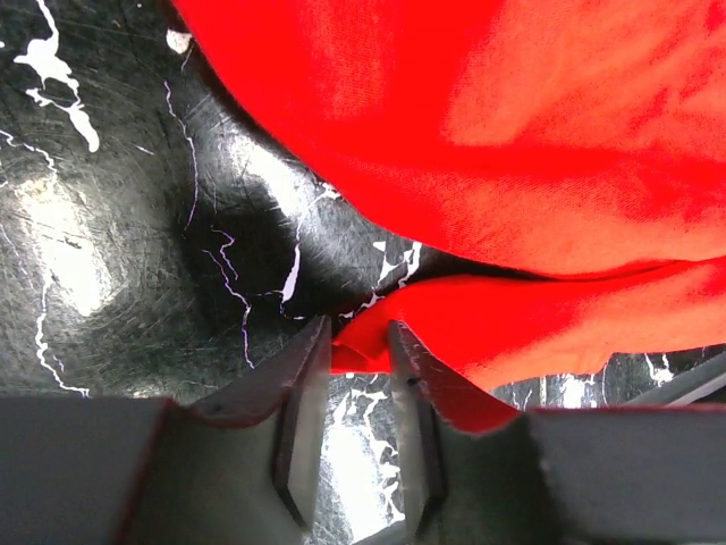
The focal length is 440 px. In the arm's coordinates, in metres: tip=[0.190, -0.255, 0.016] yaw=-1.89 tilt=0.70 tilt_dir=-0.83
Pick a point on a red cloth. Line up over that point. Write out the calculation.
Red cloth: at (542, 139)
Where the gripper would land: (359, 334)
Gap right in the image ≈ 0.056 m
Gap up in the image ≈ 0.065 m
Image right, in the arm's axes = (cos(yaw), sin(yaw)) = (cos(-1.89), sin(-1.89)) = (-0.314, -0.949)
Image up, in the arm's axes = (-sin(yaw), cos(yaw)) = (0.949, -0.314)
Move = gap right × image right + gap up × image up = 0.056 × (-0.314, -0.949) + 0.065 × (0.949, -0.314) = (0.044, -0.074) m
Goal = tip + move = (0.190, -0.255) + (0.044, -0.074) = (0.234, -0.329) m
Length of the move = √(0.044² + (-0.074)²) = 0.086 m
Lined up before moving (within 0.02 m)? 0.086 ≥ 0.02, so no
